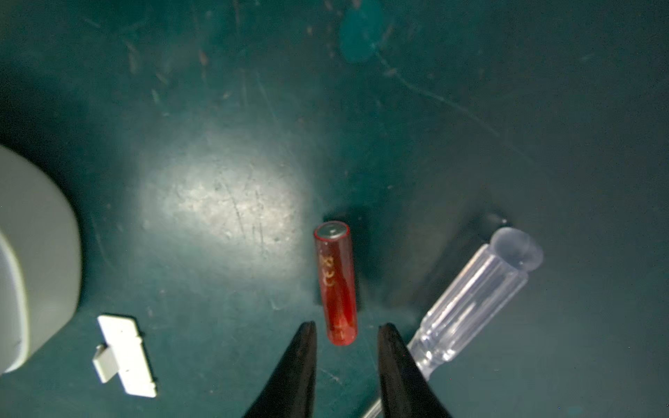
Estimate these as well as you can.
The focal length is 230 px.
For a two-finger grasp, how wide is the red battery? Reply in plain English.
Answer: Somewhere near 14 millimeters.
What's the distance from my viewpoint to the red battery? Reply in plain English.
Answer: The depth is 90 millimeters.
